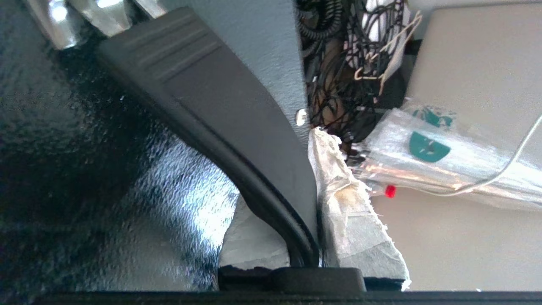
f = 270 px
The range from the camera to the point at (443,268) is 28.6in.
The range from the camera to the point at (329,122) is 35.3in.
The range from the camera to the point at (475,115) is 33.7in.
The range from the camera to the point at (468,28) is 38.6in.
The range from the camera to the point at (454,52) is 38.3in.
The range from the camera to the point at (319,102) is 32.1in.
